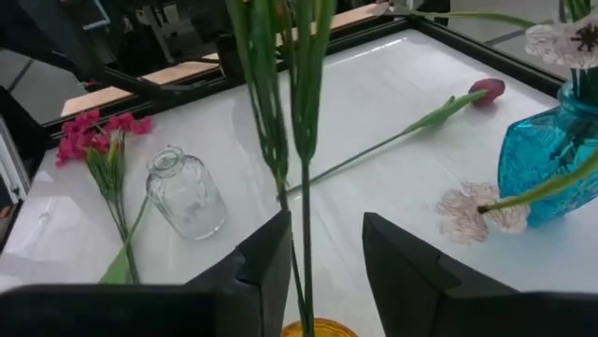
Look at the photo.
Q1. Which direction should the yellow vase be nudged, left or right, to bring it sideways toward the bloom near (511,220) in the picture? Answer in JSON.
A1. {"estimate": "right"}

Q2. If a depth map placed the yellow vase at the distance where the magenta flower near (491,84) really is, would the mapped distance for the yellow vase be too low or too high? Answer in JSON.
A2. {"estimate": "too high"}

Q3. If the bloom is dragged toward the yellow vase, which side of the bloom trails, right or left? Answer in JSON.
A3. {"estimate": "right"}

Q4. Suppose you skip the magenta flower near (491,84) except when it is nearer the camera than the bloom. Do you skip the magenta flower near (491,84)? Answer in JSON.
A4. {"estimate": "yes"}

